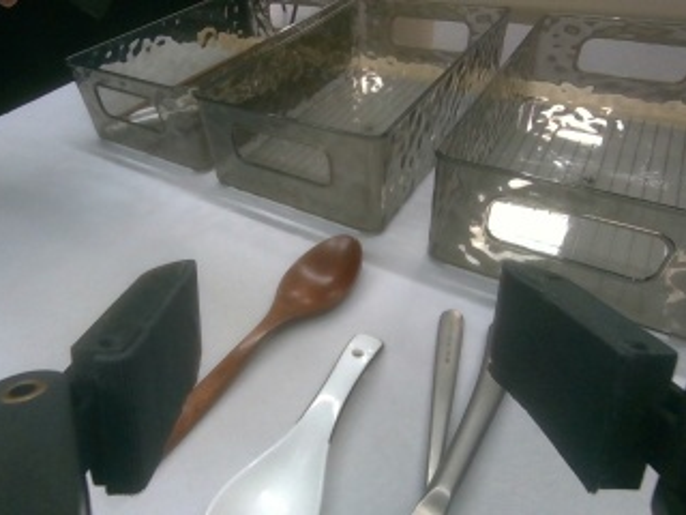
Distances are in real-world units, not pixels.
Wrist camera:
The distance of pixel (82, 136) from pixel (110, 74) is about 11 cm.
Compared with pixel (434, 393), pixel (262, 69) is farther from the lens by 16 cm.
The Euclidean distance from pixel (476, 106) to pixel (262, 69) measures 19 cm.
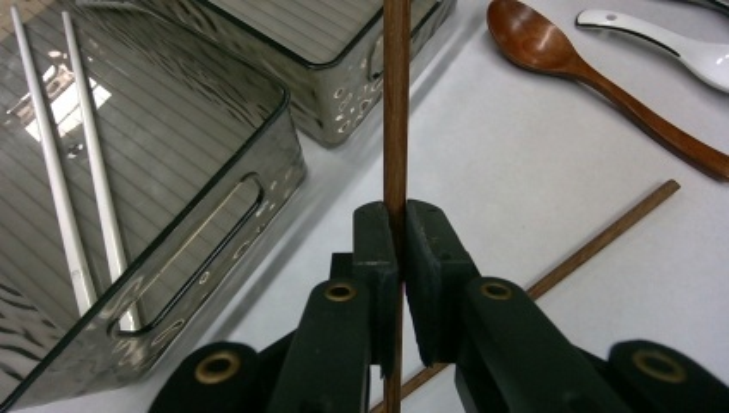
The distance of pixel (83, 178) from pixel (667, 123) is about 36 cm.
The Euclidean distance from pixel (496, 18) to pixel (43, 42) measures 31 cm.
